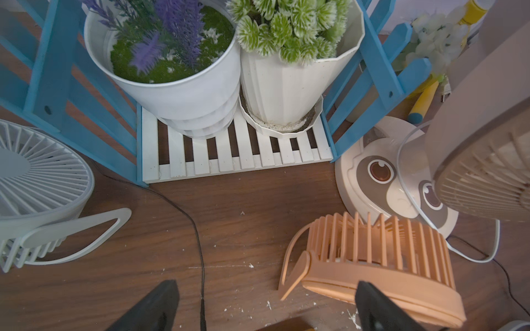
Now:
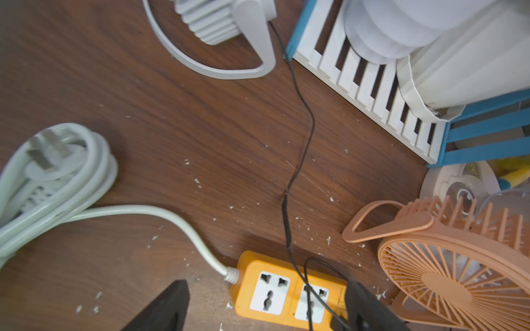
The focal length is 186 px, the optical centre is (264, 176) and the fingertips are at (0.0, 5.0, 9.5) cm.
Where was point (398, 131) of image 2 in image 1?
[277, 163]
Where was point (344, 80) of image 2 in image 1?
[199, 167]
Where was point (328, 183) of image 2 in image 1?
[240, 255]
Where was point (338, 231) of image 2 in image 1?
[275, 288]
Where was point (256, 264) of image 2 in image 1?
out of view
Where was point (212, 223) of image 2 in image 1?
out of view
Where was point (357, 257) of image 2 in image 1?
[308, 297]
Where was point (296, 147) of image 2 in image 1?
[193, 248]
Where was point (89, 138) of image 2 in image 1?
out of view
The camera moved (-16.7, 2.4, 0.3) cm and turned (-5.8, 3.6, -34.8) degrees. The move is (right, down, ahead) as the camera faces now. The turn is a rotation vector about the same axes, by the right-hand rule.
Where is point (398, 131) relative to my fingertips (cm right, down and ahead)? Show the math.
Same point in image 1: (277, 163)
Lens distortion: small
Corrected for the turn = (277, 163) rotated by (5.8, -3.6, 34.8) degrees = (277, 152)
Shift in x = 277 - 398 = -121 px
Pixels from centre = 277 - 264 = 13 px
Depth = (focal length × move right - pixels from centre × move ahead) / shift = (186 × (-16.7) - 13 × 0.3) / (-121) = (-3106.2 - 3.9) / (-121) = -3110.1 / (-121) = 25.7 cm
Right of the camera ≈ 18.5 cm
Down from the camera ≈ -6.0 cm
Offset = (right, down, depth) - fingertips = (18.5, -6.0, 25.7) - (0.0, 5.0, 9.5) = (18.5, -11.0, 16.2) cm
Is that point where the fingertips would close? no
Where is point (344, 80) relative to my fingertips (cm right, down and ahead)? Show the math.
Same point in image 1: (199, 167)
Lens distortion: small
Corrected for the turn = (199, 167) rotated by (5.8, -3.6, 34.8) degrees = (208, 108)
Shift in x = 208 - 344 = -136 px
Pixels from centre = 208 - 264 = -56 px
Depth = (focal length × move right - pixels from centre × move ahead) / shift = (186 × (-16.7) - (-56) × 0.3) / (-136) = (-3106.2 - (-16.8)) / (-136) = -3089.4 / (-136) = 22.7 cm
Right of the camera ≈ 9.7 cm
Down from the camera ≈ -11.0 cm
Offset = (right, down, depth) - fingertips = (9.7, -11.0, 22.7) - (0.0, 5.0, 9.5) = (9.7, -16.0, 13.2) cm
Is that point where the fingertips would close? no
